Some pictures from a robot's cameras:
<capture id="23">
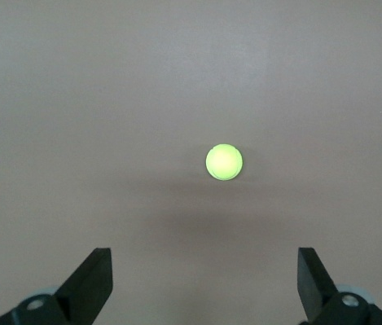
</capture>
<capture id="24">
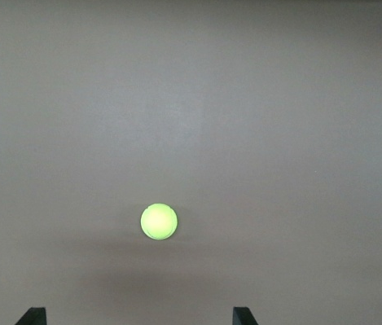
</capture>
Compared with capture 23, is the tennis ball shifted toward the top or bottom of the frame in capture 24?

bottom

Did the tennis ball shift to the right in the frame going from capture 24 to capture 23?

yes

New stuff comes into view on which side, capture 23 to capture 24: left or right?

right

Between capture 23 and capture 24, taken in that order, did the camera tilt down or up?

up

